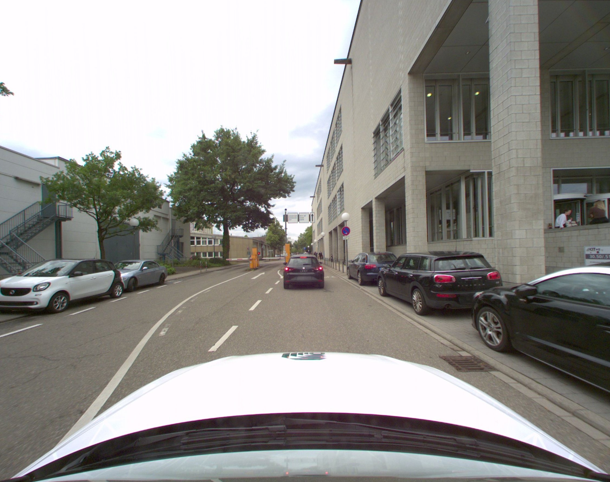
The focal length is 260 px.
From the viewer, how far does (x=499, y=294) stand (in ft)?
12.4

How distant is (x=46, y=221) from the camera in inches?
696

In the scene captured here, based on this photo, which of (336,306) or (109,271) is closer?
(336,306)

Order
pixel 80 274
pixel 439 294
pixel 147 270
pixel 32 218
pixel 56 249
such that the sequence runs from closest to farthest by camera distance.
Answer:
pixel 439 294 < pixel 80 274 < pixel 147 270 < pixel 32 218 < pixel 56 249

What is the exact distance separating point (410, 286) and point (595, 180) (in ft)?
54.7

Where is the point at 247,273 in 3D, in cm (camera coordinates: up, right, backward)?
(-260, -463, -2123)

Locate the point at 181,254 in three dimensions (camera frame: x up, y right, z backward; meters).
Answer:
(-2.02, -18.09, -38.38)

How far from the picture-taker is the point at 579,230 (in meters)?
10.1

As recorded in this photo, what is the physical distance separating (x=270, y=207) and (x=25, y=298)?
29480 millimetres

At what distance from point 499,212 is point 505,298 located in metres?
3.69

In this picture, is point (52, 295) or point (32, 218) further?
point (32, 218)

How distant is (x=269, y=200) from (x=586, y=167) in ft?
98.9

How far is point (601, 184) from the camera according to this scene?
14.2m

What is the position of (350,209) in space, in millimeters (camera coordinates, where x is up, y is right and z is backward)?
(2893, 4280, -25244)

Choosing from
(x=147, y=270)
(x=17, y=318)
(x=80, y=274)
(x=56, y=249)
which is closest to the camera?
(x=17, y=318)

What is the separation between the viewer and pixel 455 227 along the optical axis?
1381cm

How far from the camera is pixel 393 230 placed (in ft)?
73.6

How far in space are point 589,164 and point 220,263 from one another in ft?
110

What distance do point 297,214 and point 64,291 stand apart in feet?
67.6

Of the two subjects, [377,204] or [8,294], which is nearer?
[8,294]

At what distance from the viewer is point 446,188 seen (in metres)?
14.4

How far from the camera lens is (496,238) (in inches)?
262

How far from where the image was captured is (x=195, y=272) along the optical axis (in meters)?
23.3
